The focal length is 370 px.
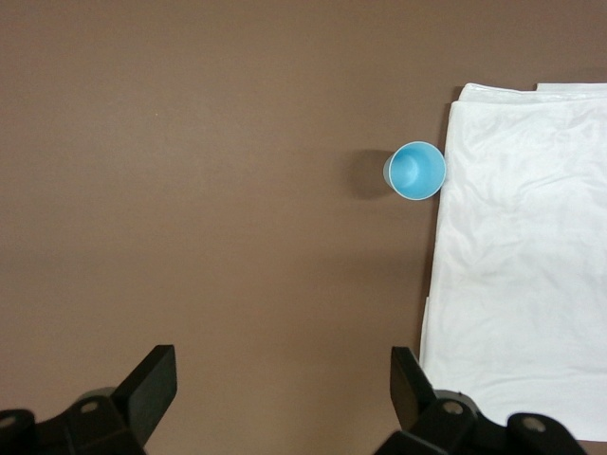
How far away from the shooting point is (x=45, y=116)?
1.814ft

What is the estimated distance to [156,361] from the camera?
13.4 centimetres

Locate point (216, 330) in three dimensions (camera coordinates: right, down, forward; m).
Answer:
(-0.148, 0.163, 0.605)

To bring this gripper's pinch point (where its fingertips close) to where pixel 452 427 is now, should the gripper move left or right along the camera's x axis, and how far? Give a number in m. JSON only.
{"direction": "right", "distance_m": 0.049}

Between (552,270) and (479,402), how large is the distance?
0.808 ft

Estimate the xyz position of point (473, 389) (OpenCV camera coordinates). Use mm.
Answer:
(276, 260, 602)

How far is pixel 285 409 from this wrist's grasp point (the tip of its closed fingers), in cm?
52.4

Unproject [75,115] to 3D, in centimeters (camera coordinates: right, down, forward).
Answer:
(-35.1, -17.7, 55.3)

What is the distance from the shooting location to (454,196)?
22.23 inches

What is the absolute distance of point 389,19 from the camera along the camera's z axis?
536mm

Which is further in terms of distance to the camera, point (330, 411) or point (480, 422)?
point (330, 411)

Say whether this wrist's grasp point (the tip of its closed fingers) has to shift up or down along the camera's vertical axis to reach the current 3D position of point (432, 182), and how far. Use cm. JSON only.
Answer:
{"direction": "up", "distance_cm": 13.2}

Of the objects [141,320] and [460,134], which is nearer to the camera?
[460,134]

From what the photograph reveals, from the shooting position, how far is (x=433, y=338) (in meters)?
0.595

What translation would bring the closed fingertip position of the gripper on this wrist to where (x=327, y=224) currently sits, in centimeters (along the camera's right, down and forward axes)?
(4.4, -7.4, 41.6)

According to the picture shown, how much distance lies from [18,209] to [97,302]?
7.47 inches

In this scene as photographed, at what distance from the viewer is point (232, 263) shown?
589 mm

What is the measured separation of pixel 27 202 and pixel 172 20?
1.178 ft

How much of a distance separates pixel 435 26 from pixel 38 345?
80.9 centimetres

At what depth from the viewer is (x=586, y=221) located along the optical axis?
1.878 ft

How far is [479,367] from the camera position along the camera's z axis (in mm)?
599

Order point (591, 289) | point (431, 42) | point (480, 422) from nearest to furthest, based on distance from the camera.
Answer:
point (480, 422)
point (431, 42)
point (591, 289)

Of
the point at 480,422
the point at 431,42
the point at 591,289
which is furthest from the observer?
the point at 591,289

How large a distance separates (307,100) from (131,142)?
277 millimetres

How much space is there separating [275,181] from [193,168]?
0.418ft

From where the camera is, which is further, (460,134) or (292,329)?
(292,329)

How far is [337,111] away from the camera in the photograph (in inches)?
21.86
